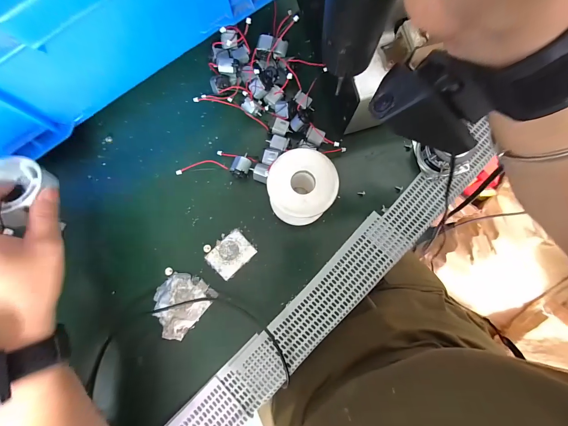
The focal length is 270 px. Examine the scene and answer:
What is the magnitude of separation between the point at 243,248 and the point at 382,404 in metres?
0.183

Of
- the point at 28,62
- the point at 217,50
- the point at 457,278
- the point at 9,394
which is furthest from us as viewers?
the point at 457,278

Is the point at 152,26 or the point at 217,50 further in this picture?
the point at 217,50

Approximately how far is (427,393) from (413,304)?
18.3cm

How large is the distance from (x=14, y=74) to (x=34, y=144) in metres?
0.074

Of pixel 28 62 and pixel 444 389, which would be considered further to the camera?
pixel 28 62

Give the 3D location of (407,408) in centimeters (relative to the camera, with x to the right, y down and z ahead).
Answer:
(8.0, 12.7, 17.3)

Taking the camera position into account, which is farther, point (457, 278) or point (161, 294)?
point (457, 278)

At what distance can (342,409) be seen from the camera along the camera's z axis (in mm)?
197

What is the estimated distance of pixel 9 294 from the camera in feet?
0.607

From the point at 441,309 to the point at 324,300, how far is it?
0.558 ft

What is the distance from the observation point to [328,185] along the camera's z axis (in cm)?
24.1

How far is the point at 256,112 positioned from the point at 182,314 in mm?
236

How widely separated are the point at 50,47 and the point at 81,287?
226 mm

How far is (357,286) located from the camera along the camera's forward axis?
0.287m

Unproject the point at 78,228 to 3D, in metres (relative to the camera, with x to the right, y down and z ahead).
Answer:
(-0.224, 0.017, 0.291)

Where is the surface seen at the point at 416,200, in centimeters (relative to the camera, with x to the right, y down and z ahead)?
(15.0, -1.5, 30.2)

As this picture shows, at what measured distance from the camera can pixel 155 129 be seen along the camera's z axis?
0.313 m

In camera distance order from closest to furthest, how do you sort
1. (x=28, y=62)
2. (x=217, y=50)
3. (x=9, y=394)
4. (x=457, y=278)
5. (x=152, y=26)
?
(x=9, y=394) < (x=28, y=62) < (x=152, y=26) < (x=217, y=50) < (x=457, y=278)

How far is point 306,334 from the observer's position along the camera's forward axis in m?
0.280

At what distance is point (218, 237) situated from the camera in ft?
0.973

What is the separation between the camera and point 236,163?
0.289 m

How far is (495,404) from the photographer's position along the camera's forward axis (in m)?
0.150
